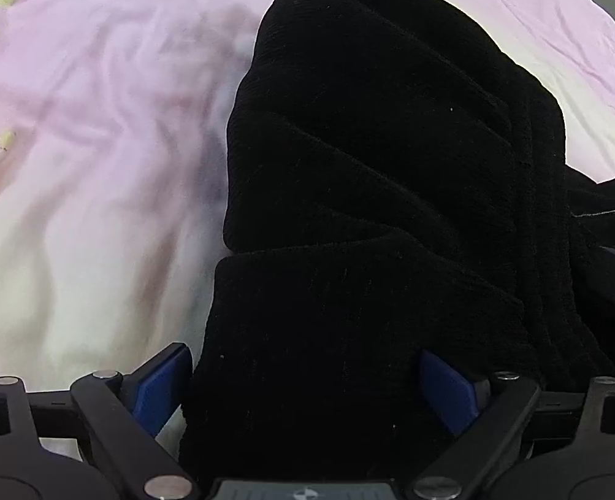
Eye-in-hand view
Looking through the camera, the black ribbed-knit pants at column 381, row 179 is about 16.3 cm away.
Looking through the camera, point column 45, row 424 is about 8.3 cm away.
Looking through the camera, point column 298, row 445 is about 12.7 cm away.
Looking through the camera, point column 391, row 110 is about 17.6 cm away.
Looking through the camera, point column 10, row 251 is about 14.7 cm away.
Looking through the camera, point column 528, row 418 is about 8.3 cm away.
